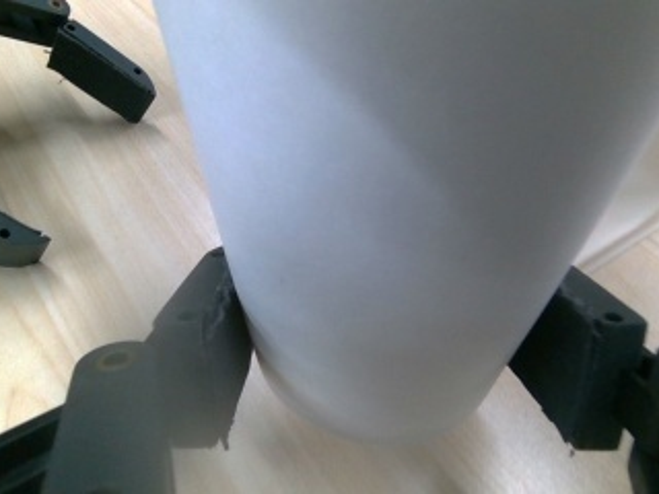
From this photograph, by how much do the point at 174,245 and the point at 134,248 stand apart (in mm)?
14

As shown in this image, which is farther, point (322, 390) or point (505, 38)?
point (322, 390)

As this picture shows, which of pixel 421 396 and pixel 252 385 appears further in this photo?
pixel 252 385

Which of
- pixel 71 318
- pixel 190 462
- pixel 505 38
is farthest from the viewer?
pixel 71 318

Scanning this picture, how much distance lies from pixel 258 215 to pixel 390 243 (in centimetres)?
1.6

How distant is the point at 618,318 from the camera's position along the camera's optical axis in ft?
0.223

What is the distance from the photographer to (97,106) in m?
0.215

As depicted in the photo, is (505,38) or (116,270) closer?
(505,38)

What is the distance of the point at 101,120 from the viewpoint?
0.683 ft

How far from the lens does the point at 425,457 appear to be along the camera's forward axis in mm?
122

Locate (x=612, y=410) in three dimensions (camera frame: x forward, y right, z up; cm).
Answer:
(7.0, 4.5, -2.6)

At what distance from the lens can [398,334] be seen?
2.38 inches

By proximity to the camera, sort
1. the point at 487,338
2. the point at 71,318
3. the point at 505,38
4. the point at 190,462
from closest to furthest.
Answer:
the point at 505,38, the point at 487,338, the point at 190,462, the point at 71,318

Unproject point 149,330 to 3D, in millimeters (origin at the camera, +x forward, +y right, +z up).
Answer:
(142, -57, -26)

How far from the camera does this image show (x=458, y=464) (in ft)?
0.398

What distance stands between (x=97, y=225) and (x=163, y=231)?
2.5 cm

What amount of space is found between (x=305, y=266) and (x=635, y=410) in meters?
0.055

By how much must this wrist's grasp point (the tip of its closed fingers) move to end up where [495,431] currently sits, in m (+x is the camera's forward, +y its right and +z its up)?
(0.015, 0.037, -0.046)

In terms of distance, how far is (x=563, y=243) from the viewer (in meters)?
0.053

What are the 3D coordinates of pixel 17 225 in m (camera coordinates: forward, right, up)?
(0.143, -0.099, 0.007)

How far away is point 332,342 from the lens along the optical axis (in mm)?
65

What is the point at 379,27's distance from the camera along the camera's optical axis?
1.30 inches

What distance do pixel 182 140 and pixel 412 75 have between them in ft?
0.604

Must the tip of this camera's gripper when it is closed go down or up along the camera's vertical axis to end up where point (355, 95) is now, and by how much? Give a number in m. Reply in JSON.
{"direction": "up", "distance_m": 0.019}

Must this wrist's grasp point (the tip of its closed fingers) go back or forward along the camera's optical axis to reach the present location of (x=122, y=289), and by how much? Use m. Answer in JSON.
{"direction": "forward", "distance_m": 0.039}

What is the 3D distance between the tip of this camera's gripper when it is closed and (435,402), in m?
0.042
